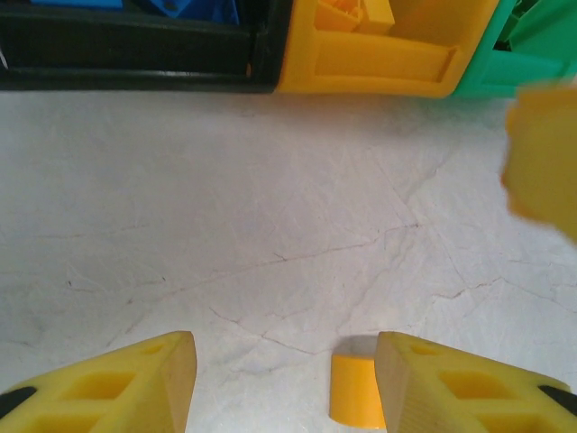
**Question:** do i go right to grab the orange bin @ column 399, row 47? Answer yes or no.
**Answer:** yes

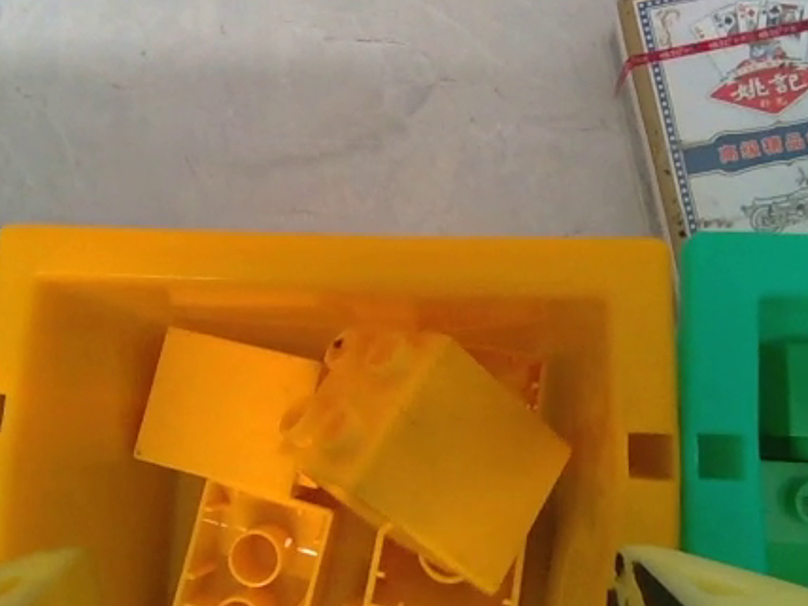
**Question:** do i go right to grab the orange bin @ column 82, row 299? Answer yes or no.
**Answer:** no

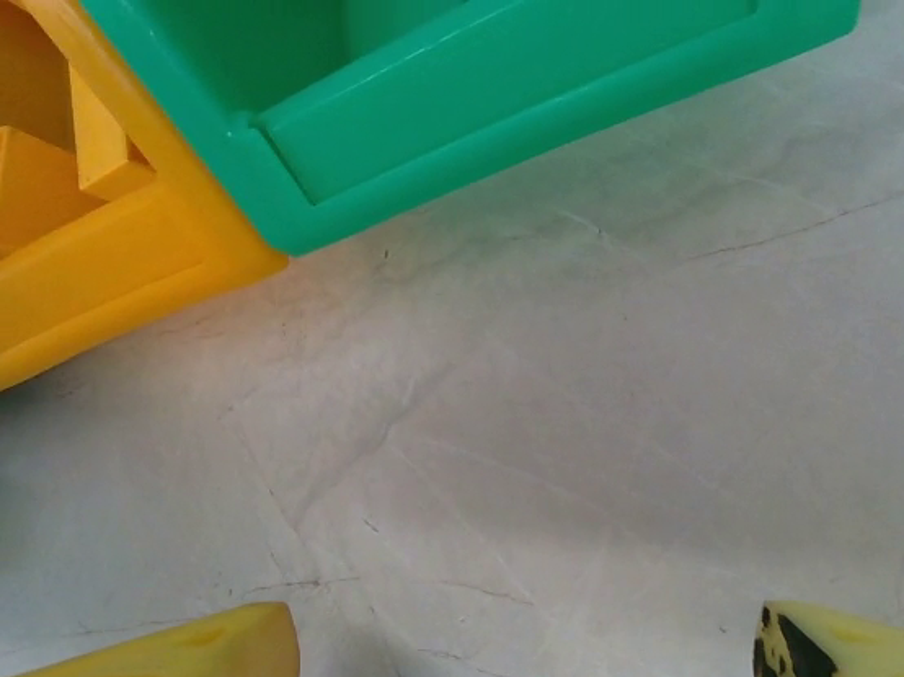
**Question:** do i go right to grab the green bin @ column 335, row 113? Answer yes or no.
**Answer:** no

